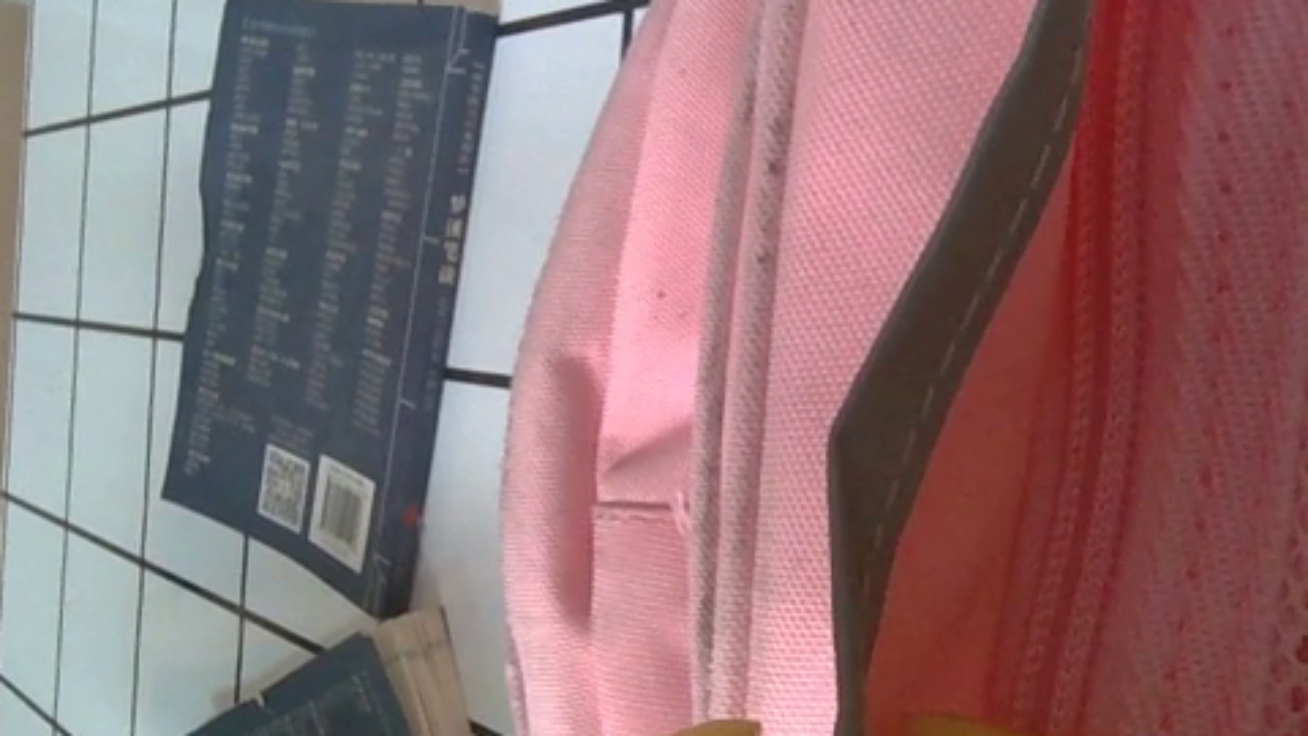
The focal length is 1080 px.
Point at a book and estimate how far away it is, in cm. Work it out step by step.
Pixel: (347, 104)
Edges: (280, 548), (362, 3)
Size in the image = √((362 - 280)² + (548 - 3)²) = 551 px
Actual size ≈ 18.1 cm
Distance = focal length × actual size / size in the image = 1080 × 18.1 / 551 = 35.5 cm
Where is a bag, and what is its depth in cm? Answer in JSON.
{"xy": [1254, 456], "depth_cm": 9.4}
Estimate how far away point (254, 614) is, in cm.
39.8
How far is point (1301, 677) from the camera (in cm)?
8.9
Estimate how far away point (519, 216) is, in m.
0.301
